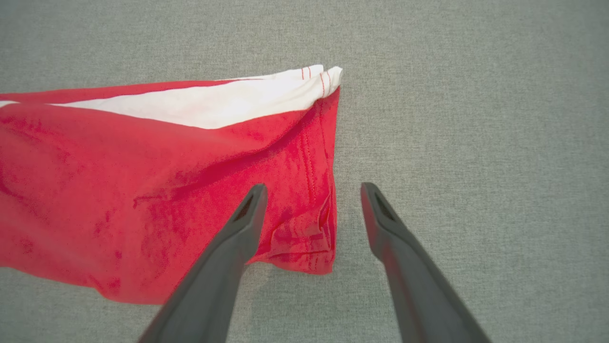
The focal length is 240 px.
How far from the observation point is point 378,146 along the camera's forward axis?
19.0 cm

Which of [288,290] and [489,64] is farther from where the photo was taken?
[489,64]

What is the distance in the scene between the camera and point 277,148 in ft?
0.591

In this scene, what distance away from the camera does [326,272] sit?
0.547ft

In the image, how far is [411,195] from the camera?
0.599ft

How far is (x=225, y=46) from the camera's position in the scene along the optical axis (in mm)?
211

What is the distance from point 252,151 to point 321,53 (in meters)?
0.115

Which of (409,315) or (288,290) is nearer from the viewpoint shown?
(409,315)

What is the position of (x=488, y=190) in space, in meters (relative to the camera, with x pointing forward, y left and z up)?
(0.184, -0.147, -0.016)

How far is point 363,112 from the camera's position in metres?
0.196

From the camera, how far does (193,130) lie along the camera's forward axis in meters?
0.166

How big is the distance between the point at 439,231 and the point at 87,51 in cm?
35.0

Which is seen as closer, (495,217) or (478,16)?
(495,217)

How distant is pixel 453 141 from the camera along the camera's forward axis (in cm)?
19.2

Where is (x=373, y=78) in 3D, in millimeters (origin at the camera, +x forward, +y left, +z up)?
(203, -60, 80)

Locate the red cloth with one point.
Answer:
[142,190]

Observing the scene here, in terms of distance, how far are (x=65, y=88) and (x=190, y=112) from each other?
0.136 metres

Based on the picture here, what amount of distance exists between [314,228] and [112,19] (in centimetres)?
28.3
